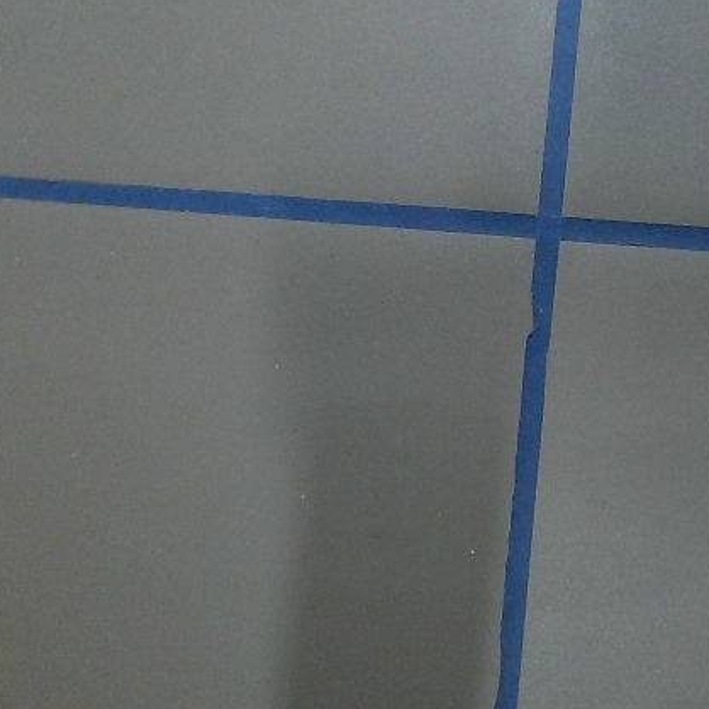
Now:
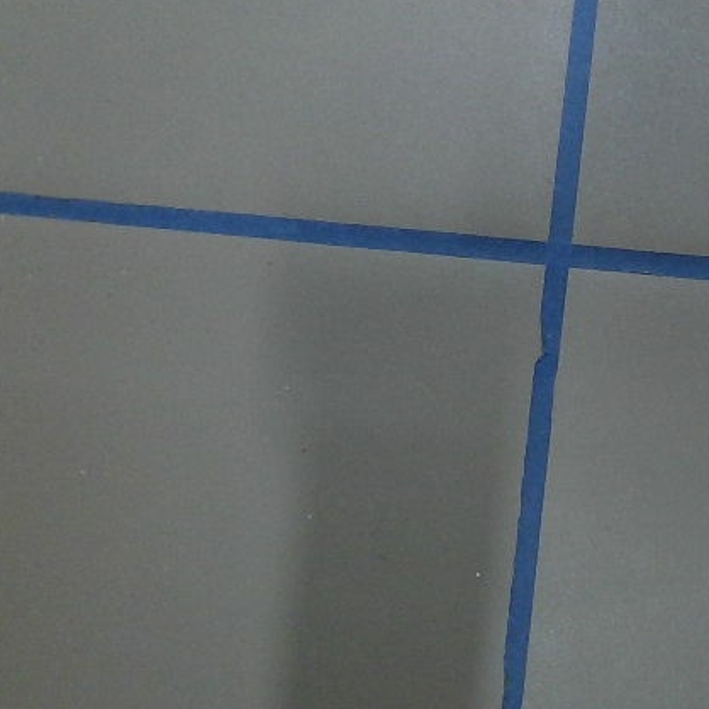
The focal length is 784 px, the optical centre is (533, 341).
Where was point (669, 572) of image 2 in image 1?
[665, 547]
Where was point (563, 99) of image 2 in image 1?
[552, 69]
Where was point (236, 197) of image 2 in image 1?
[223, 175]
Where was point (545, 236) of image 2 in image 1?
[535, 209]
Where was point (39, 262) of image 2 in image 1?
[27, 244]
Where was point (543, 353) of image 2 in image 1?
[535, 327]
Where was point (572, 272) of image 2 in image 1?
[563, 245]
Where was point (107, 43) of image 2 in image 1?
[91, 22]
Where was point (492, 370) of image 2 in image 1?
[484, 346]
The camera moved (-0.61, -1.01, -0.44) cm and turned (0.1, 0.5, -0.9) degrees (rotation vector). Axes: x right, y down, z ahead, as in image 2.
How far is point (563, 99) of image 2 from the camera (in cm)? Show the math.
Match in image 1: (552, 69)
Lens distortion: small
Corrected for the turn = (552, 69) rotated by (-0.1, -0.5, 0.9) degrees = (549, 71)
Parallax in y = 71 - 99 = -28 px
Pixels from centre = 71 - 341 = -270 px
Depth = (focal length * move down - pixels from centre * move ahead) / parallax = (784 * (-1.01) - (-270) * (-0.44)) / (-28) = (-791.84 - 118.8) / (-28) = -910.64 / (-28) = 32.5 cm
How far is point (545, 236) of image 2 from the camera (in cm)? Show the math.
Match in image 1: (535, 209)
Lens distortion: small
Corrected for the turn = (535, 209) rotated by (-0.1, -0.5, 0.9) degrees = (530, 210)
Parallax in y = 210 - 236 = -26 px
Pixels from centre = 210 - 341 = -131 px
Depth = (focal length * move down - pixels from centre * move ahead) / parallax = (784 * (-1.01) - (-131) * (-0.44)) / (-26) = (-791.84 - 57.64) / (-26) = -849.48 / (-26) = 32.7 cm
